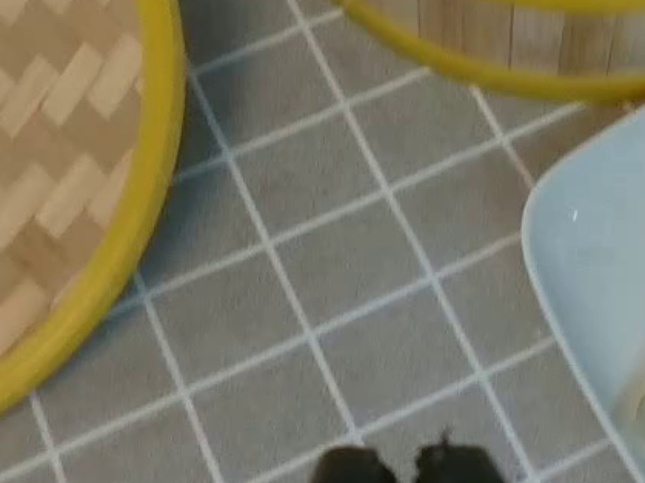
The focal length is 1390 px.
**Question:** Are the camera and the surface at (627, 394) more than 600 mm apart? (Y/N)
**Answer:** N

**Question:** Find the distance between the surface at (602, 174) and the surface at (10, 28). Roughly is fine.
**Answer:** Approximately 217 mm.

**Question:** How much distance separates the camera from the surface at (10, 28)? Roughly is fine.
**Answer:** Close to 500 mm.

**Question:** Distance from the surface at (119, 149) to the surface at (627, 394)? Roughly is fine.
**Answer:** Somewhere around 189 mm.

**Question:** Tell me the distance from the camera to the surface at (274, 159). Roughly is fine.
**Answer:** The camera is 514 mm from the surface at (274, 159).

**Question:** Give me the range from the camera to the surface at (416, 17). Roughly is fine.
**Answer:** Depth: 501 mm.

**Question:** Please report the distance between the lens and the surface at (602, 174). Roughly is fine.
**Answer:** Around 480 mm.

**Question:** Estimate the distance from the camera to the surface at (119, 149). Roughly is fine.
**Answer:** Close to 477 mm.

